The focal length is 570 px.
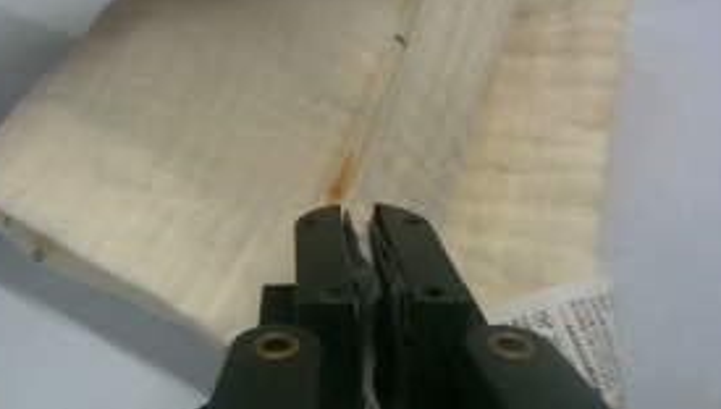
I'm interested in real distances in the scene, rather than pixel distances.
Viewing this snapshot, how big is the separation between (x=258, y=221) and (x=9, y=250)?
86mm

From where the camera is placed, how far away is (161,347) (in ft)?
0.452

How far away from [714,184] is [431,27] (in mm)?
88

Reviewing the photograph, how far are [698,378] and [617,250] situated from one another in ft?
0.110

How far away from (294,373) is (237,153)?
0.073 metres

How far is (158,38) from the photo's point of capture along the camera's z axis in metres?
0.143

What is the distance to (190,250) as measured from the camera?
4.34 inches

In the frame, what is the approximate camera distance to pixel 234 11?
5.89 inches

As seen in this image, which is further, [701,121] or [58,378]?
[701,121]

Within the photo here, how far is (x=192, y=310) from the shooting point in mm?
101

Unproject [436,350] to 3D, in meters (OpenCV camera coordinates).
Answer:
(0.010, 0.019, 0.075)

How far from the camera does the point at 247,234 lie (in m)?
0.113

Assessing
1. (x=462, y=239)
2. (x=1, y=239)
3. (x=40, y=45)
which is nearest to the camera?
(x=462, y=239)

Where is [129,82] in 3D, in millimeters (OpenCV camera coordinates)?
(-57, -30, 137)

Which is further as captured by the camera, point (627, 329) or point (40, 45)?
point (40, 45)

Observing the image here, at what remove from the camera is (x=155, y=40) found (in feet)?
0.467

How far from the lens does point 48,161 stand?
125 mm

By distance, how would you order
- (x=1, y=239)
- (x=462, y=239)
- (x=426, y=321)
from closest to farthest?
(x=426, y=321)
(x=462, y=239)
(x=1, y=239)

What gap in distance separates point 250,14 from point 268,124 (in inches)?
1.46

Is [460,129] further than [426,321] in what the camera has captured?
Yes

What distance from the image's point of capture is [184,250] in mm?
110

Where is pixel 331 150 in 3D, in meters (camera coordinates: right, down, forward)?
(-0.007, -0.012, 0.129)

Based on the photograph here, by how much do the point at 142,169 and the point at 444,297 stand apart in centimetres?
7.9
